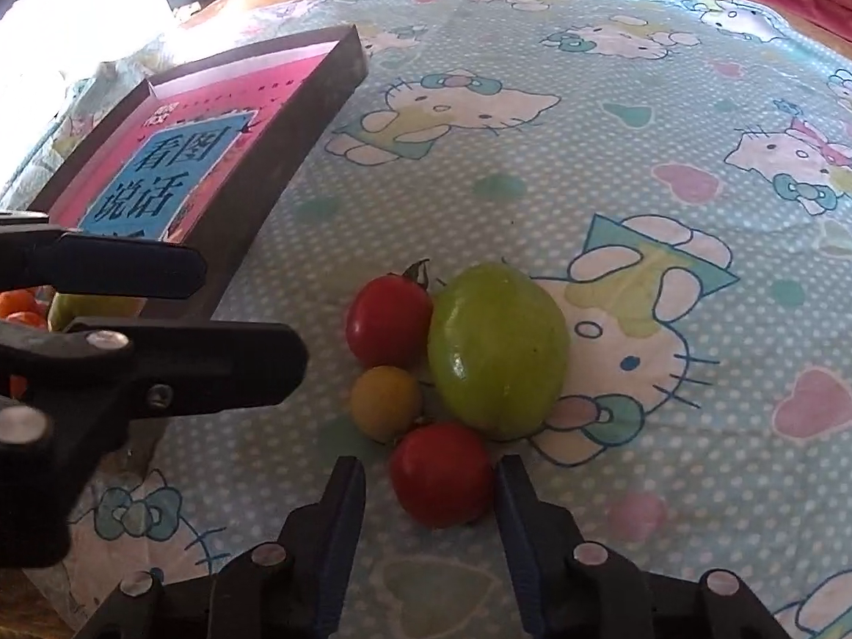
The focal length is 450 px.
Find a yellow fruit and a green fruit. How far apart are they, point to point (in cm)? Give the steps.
Yellow fruit: at (385, 397), depth ~ 13.2 cm
Green fruit: at (500, 340), depth ~ 12.1 cm
Gap across the image ~ 3.6 cm
Depth gap = 13.2 - 12.1 = 1.1 cm
Straight-line distance = sqrt(gap across the image**2 + depth gap**2) = sqrt(3.6**2 + 1.1**2) = 3.8 cm
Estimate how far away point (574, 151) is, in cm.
19.5
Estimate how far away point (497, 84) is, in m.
0.239
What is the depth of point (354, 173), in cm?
20.6
